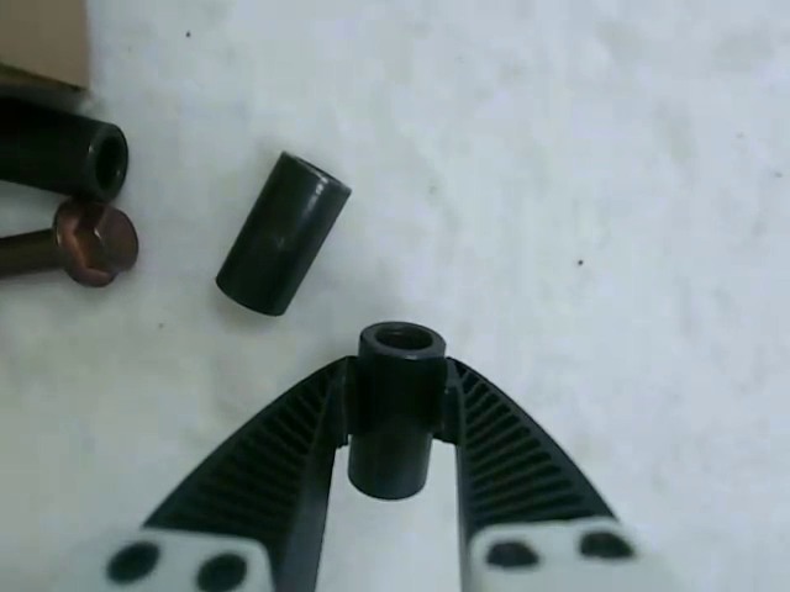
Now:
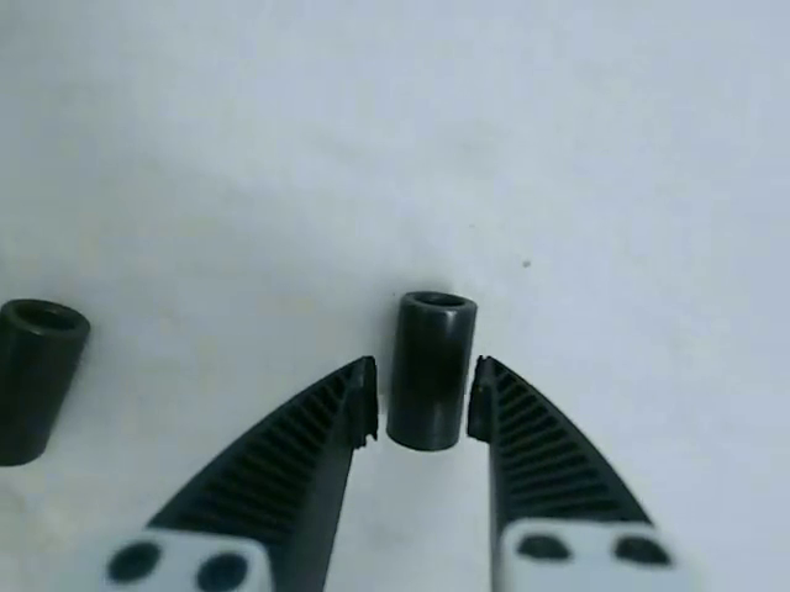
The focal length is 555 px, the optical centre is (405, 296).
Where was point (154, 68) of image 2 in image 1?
out of view
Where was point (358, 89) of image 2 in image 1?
out of view
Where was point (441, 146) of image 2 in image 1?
[710, 57]
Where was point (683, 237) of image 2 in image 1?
out of view
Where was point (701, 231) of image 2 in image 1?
out of view
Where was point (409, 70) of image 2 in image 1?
out of view
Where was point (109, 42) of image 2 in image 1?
out of view
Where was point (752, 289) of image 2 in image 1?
out of view
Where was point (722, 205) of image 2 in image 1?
out of view
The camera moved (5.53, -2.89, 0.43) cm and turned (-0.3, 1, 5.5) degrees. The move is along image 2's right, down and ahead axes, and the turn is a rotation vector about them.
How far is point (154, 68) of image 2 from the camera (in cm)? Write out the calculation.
Match in image 1: out of view, so can't triangulate
Depth by eye ≈ 12.1 cm
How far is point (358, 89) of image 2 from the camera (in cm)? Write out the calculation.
Match in image 1: out of view, so can't triangulate
Depth by eye ≈ 12.4 cm
